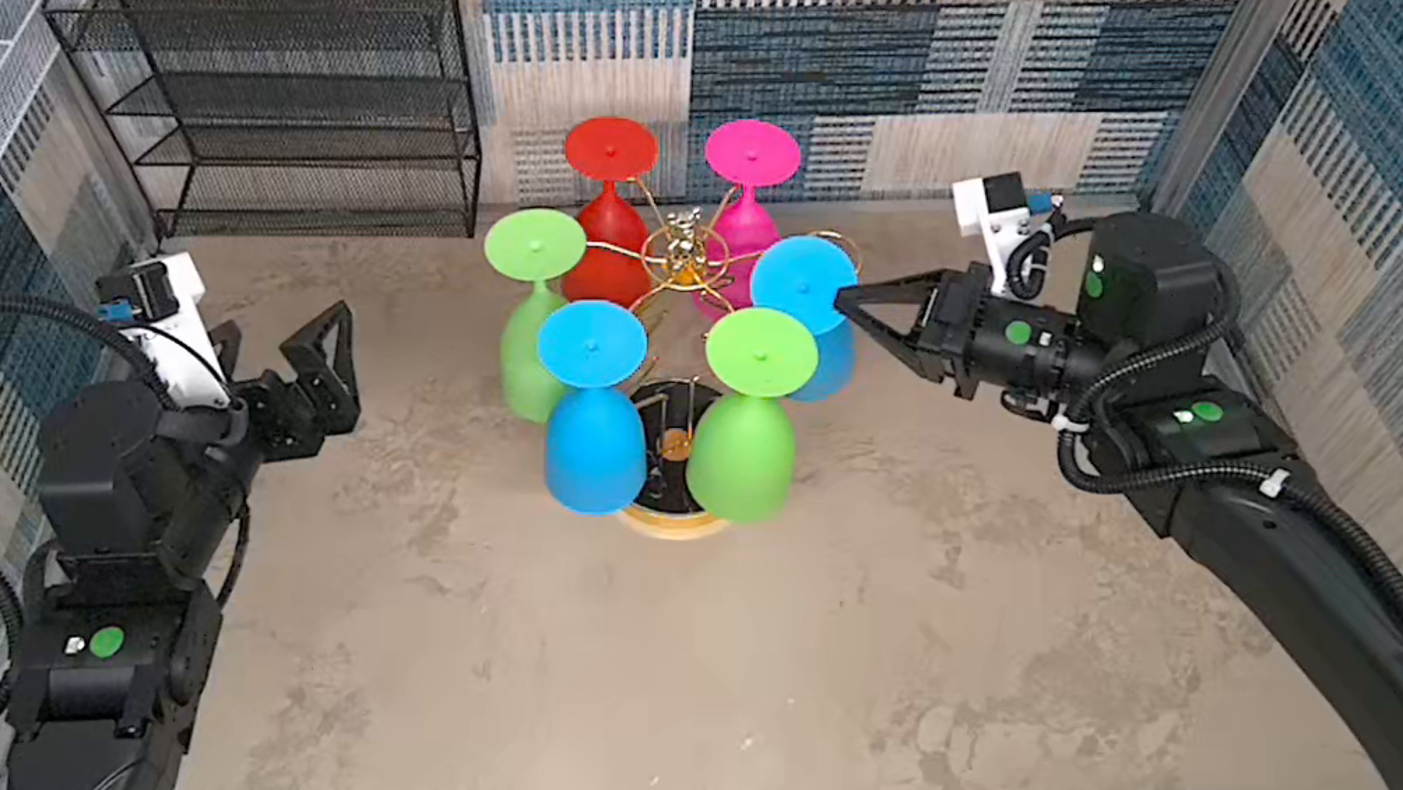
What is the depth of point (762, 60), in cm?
112.0
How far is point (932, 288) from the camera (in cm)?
70.1
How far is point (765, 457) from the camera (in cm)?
77.2
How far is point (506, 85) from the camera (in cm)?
114.0
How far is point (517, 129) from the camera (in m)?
1.178
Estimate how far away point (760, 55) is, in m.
1.112
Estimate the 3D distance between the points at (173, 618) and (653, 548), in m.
0.524
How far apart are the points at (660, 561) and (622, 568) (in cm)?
3.5
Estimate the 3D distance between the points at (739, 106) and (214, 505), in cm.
75.8
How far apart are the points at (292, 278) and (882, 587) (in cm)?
70.3
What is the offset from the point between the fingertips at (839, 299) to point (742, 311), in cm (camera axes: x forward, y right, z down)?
-0.1, -6.8, 0.8
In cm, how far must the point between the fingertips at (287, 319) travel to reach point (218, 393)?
10.2
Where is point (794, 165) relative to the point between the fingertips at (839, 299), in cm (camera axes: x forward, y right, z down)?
8.6, -1.7, -10.6
